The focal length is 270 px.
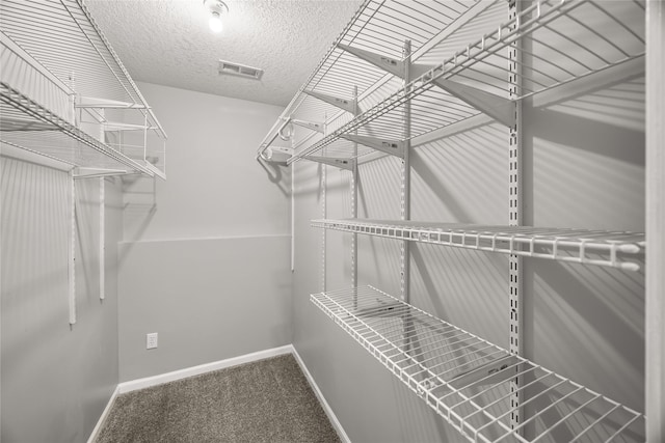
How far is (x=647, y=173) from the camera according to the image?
30cm

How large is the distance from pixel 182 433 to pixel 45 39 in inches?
80.6

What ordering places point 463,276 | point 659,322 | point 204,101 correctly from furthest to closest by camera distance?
1. point 204,101
2. point 463,276
3. point 659,322

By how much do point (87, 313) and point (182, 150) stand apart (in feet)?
4.20

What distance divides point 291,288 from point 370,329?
1.82 meters

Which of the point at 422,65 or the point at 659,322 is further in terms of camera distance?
the point at 422,65

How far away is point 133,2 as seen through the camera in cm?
121

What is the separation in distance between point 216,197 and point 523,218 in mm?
2204

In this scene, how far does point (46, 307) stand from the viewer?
43.9 inches

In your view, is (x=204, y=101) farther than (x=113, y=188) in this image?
Yes

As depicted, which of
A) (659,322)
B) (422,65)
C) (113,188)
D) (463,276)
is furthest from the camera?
(113,188)

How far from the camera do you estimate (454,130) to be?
33.3 inches

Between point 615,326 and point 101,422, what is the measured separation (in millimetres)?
2488

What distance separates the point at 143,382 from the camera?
2.02 m

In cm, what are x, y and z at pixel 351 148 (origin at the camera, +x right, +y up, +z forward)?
(10, 39, 145)

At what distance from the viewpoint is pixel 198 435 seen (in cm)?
162

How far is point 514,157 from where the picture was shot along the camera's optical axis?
2.15 feet

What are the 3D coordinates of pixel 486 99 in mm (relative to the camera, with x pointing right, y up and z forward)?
(346, 275, 604)

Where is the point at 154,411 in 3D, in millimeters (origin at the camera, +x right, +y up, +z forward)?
(-1191, -1271, 1802)

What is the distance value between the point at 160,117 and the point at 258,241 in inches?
48.4

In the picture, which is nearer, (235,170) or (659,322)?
(659,322)

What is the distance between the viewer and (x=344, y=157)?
1588 mm

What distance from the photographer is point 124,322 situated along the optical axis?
1.98 meters
